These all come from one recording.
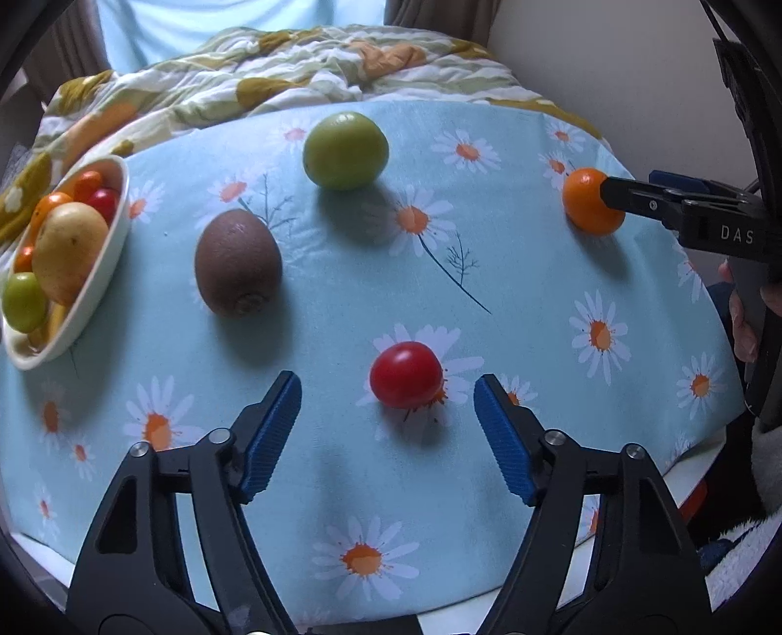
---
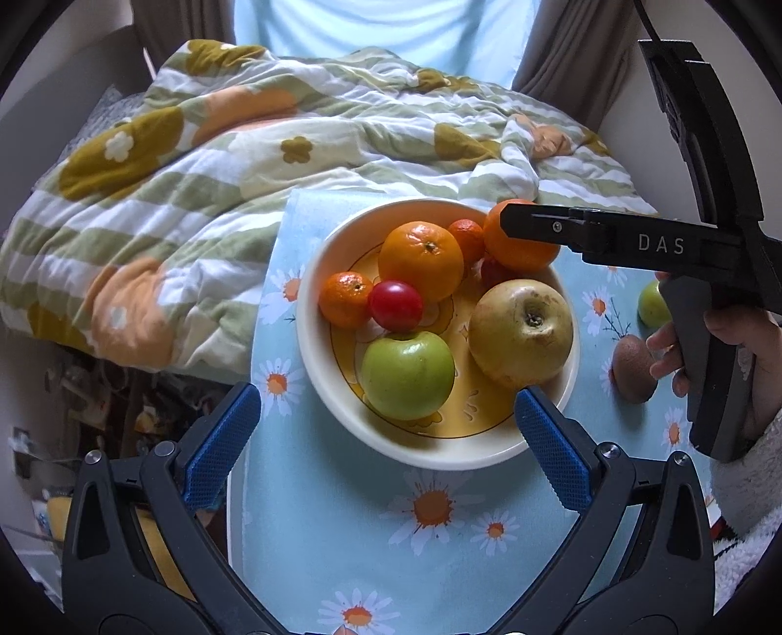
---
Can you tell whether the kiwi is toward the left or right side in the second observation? right
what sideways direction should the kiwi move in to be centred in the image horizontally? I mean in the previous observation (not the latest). right
